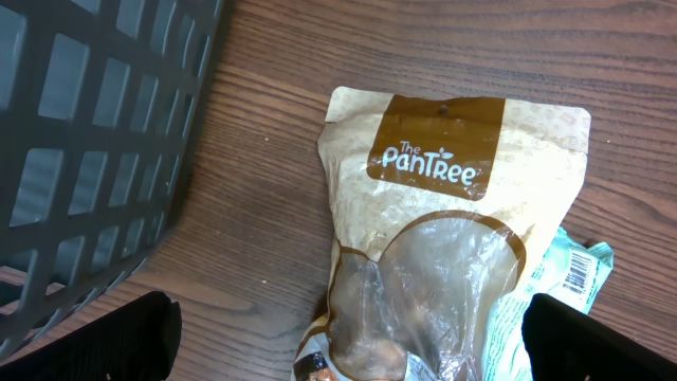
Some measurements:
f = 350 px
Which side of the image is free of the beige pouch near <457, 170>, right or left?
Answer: left
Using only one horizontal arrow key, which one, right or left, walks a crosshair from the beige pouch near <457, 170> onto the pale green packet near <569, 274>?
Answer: right
